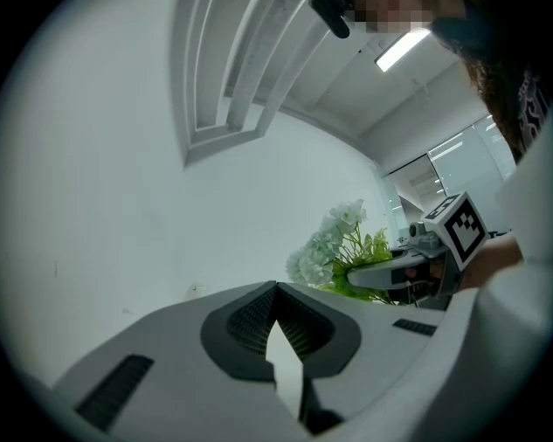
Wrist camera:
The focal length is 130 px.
Q: Estimate the real-world distance between the spot at x=275, y=185 and the spot at x=394, y=238. Give it in metres.
A: About 1.986 metres.
Q: When you look at this photo, can you tell me which of the two, the spot at x=329, y=167 or the spot at x=394, y=238, is positioned farther away from the camera that took it?
A: The spot at x=394, y=238.
Q: From where this photo was taken, how far away is the spot at x=251, y=186? Give it in metres.
A: About 0.831 metres.
